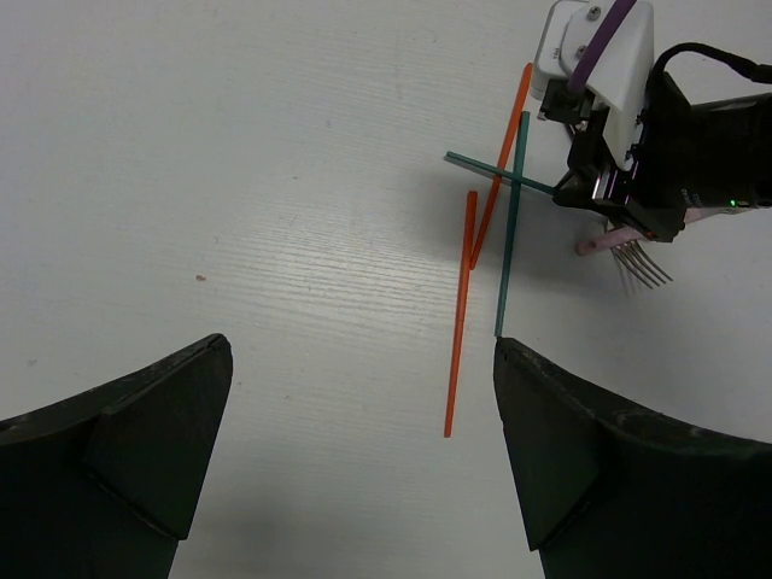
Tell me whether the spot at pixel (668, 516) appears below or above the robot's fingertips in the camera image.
Below.

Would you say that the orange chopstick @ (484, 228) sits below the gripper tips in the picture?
No.

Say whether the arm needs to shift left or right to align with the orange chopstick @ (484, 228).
Right.

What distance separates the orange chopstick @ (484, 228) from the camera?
36.9cm.

